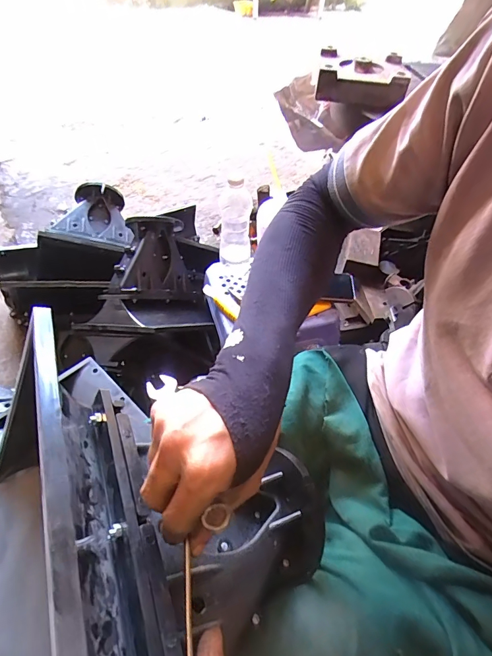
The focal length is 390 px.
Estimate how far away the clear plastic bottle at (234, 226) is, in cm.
73.2
